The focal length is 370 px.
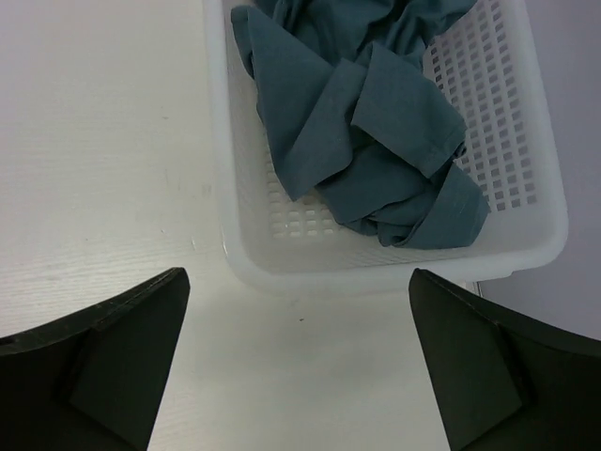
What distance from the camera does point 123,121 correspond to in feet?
1.070

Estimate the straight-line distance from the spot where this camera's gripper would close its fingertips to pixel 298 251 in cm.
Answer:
19.0

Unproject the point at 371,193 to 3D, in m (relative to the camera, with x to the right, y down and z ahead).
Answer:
(0.059, -0.024, 0.293)

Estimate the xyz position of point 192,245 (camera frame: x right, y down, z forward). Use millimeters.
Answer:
(-90, 19, 321)

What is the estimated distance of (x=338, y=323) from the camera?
33.6 cm

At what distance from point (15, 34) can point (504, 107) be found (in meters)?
0.435

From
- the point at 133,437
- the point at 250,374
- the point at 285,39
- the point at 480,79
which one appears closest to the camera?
the point at 133,437

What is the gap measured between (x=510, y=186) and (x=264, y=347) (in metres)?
0.257

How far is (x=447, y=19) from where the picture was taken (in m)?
0.299

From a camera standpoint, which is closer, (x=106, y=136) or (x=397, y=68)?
(x=397, y=68)

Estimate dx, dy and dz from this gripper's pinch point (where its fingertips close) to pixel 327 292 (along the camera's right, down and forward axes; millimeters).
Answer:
(19, 23, 87)

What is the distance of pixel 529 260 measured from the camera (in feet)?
0.900

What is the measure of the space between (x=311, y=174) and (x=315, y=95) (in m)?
0.060

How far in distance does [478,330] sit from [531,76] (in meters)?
0.302

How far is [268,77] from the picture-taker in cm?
27.7

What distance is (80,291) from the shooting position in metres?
0.295

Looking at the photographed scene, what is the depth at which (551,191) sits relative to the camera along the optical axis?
29.2 cm

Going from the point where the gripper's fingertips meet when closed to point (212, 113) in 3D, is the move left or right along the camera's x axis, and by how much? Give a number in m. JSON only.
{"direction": "left", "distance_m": 0.054}

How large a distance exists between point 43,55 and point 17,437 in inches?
14.21

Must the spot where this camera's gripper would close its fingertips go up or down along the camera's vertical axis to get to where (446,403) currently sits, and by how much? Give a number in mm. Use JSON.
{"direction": "down", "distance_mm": 34}

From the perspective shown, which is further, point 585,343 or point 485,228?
point 485,228

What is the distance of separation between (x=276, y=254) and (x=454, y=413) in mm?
239

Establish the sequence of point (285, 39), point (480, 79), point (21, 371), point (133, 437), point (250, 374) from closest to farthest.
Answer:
point (21, 371) < point (133, 437) < point (285, 39) < point (250, 374) < point (480, 79)

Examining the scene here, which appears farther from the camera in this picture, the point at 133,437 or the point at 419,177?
the point at 419,177

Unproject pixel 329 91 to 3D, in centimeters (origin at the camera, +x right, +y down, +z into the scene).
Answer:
(2.4, -9.7, 27.1)

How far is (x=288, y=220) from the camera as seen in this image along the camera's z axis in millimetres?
343

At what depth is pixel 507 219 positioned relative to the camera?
0.320 metres
